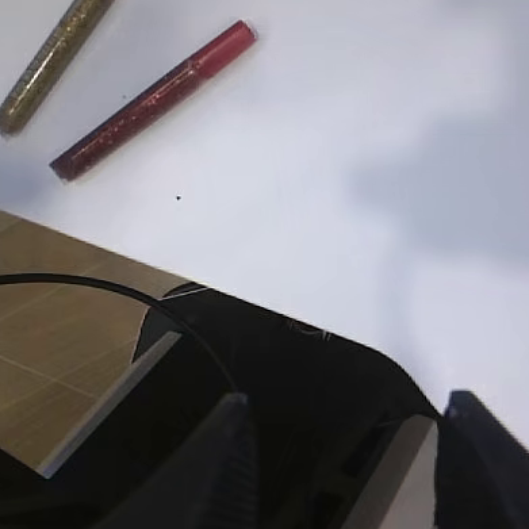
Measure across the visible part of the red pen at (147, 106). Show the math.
True size ≈ 13.0 cm
Opposite edges: (59, 175), (250, 28)
Apparent size = √((250 − 59)² + (175 − 28)²) = 241 px
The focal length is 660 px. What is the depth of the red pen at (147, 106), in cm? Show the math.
Distance from the camera = focal length × true size / apparent size = 660 × 13.0 / 241 = 35.6 cm
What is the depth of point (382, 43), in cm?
32.6
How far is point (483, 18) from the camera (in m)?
0.315
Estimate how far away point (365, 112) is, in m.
0.329
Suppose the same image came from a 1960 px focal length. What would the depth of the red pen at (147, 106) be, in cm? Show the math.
Distance from the camera = focal length × true size / apparent size = 1960 × 13.0 / 241 = 105.7 cm
